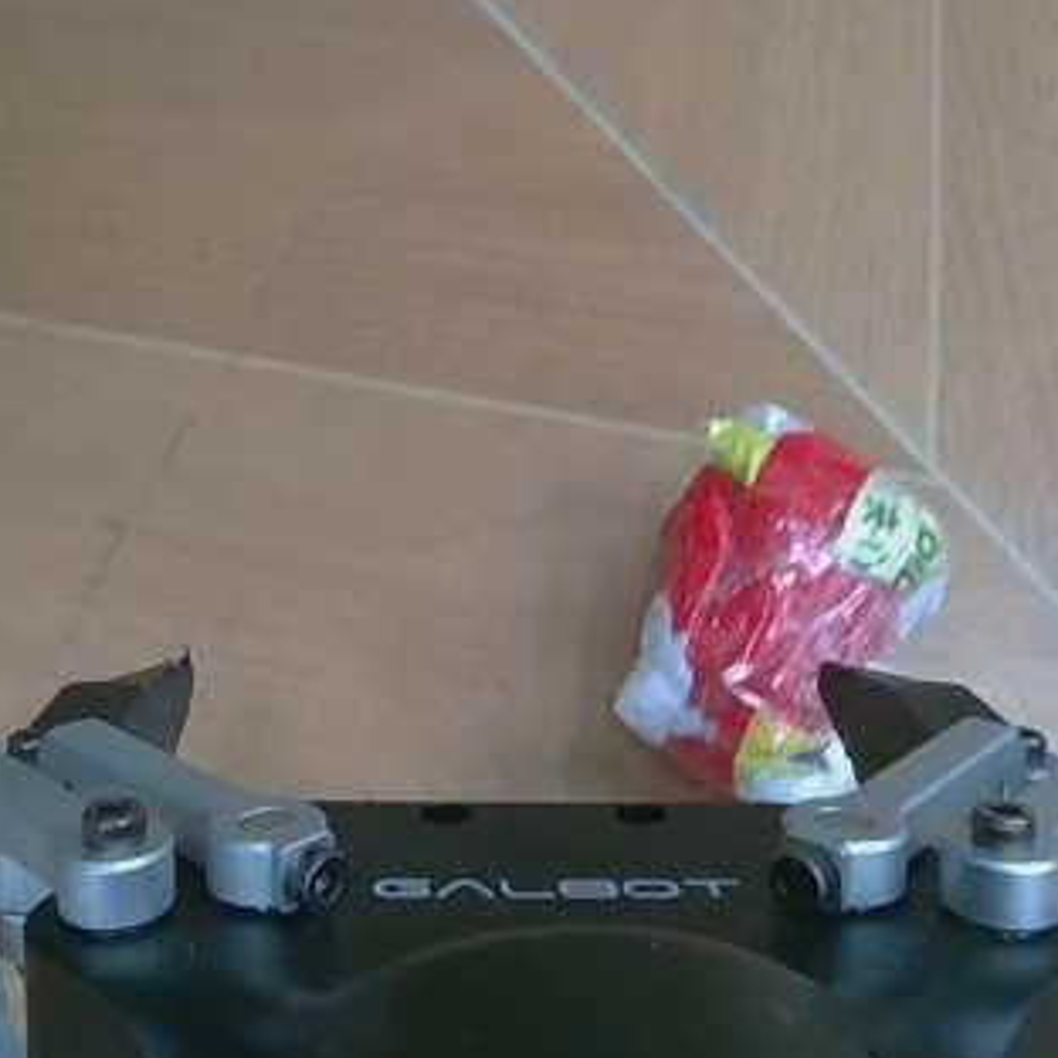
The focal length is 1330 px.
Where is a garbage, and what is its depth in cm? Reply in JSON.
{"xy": [778, 595], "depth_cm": 23.8}
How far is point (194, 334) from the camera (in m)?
0.317
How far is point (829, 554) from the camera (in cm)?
23.8
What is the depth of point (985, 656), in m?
0.276
